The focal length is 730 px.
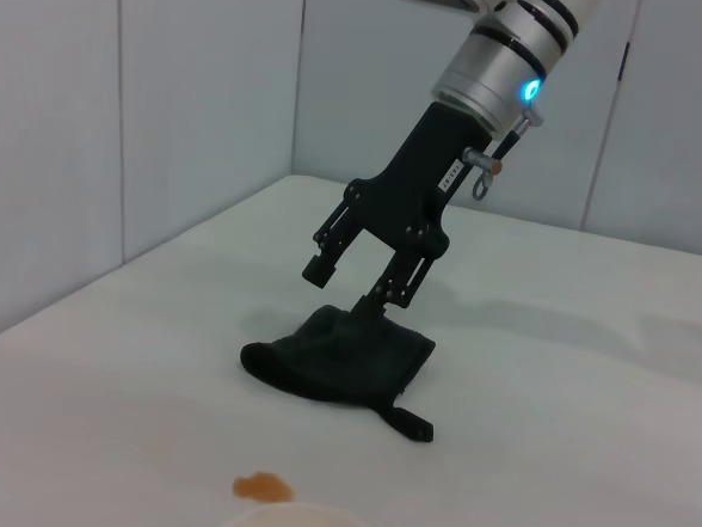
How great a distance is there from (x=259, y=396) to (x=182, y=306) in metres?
0.143

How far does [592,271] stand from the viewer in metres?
0.792

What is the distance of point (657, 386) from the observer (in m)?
0.581

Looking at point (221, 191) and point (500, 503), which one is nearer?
point (500, 503)

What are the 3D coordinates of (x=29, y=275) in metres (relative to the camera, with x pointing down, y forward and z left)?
(0.009, 0.556, 0.245)

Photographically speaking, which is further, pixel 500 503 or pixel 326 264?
pixel 326 264

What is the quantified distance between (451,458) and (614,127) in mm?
549

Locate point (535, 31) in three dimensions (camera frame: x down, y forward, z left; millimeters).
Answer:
(-145, 461, -115)

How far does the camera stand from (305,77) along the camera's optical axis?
0.949m

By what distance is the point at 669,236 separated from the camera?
890 millimetres

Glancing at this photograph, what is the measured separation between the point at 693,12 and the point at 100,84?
624 millimetres

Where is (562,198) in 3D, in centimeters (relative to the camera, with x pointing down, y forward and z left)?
(-8.0, 91.2, -26.3)

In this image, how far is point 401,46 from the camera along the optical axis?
35.38 inches

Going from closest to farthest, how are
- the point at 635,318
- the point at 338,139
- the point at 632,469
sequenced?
the point at 632,469 < the point at 635,318 < the point at 338,139

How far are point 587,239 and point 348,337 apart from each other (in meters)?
0.455

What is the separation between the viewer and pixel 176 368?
52.2 centimetres

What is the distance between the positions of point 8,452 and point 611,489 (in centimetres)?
36.3

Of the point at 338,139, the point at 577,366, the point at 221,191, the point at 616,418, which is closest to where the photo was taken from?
the point at 616,418

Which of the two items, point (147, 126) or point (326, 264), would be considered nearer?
point (326, 264)

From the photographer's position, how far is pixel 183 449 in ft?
1.451

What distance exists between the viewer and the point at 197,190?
2.507 ft

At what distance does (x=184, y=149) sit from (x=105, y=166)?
123mm

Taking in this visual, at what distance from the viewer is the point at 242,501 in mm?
408
